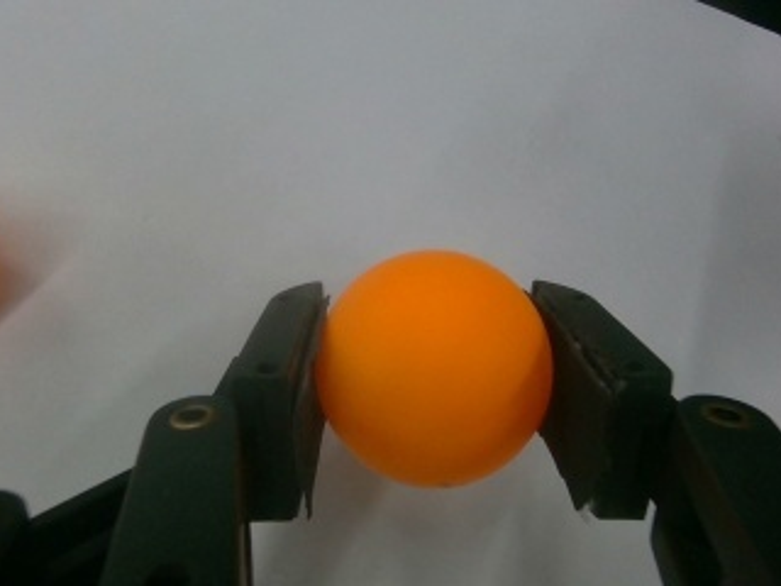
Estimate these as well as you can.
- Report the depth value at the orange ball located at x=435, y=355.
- Estimated at 7 cm.
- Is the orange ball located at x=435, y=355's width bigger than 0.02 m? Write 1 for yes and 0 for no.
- 1
